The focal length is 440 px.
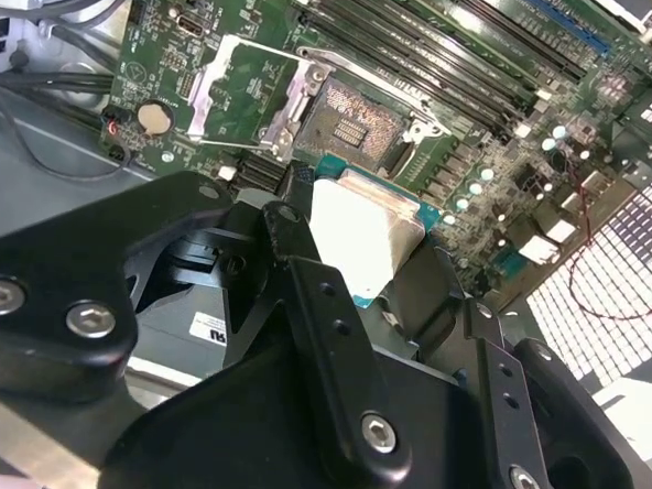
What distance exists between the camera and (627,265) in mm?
244

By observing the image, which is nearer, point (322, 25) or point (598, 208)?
point (322, 25)

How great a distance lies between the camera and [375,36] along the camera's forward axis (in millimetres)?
245

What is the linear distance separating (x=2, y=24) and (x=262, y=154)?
16.3 centimetres

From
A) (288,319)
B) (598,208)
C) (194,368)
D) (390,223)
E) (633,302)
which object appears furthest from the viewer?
(598,208)

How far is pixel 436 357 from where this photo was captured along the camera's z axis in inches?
4.46

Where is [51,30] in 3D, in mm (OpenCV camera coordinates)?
(-165, -129, 262)

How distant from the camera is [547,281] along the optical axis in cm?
29.5

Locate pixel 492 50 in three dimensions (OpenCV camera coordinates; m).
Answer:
(0.095, -0.110, 0.244)

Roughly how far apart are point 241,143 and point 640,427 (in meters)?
0.536

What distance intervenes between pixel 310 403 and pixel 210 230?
49 mm

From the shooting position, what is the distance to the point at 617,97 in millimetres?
260

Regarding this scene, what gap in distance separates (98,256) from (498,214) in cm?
28.0

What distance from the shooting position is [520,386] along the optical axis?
0.089 m

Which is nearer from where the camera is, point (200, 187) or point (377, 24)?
point (200, 187)

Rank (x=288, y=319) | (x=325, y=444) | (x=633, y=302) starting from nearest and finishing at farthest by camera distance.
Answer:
1. (x=325, y=444)
2. (x=288, y=319)
3. (x=633, y=302)

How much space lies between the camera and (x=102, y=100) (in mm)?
292

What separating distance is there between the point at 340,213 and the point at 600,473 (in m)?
0.094

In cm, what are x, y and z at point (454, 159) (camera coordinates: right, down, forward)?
(8.3, -5.5, 28.0)

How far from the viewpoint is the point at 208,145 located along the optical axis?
0.950ft

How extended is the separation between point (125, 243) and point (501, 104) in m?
0.249

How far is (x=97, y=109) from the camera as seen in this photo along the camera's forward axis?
0.297 m

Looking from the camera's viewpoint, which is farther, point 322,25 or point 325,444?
point 322,25
